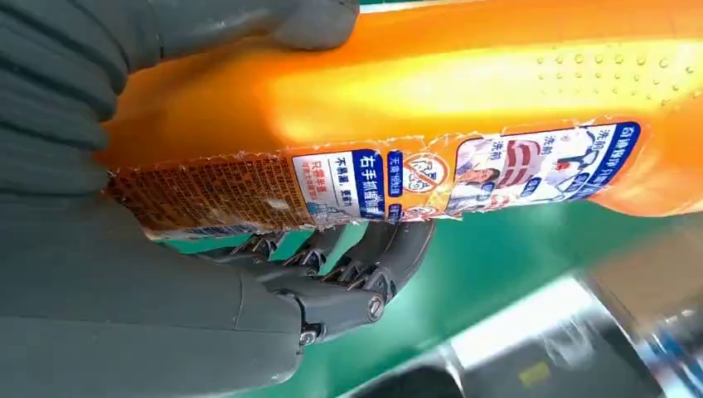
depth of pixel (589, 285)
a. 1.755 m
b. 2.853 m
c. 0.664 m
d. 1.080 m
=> c
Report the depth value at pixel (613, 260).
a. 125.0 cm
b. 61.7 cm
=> b
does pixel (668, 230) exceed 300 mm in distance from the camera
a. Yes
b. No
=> a
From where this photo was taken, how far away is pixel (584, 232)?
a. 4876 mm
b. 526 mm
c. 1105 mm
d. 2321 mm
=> b
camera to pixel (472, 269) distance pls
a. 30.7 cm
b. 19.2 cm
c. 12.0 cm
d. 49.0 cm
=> d
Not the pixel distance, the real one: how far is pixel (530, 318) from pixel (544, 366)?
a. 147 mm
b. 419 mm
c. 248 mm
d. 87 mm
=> c
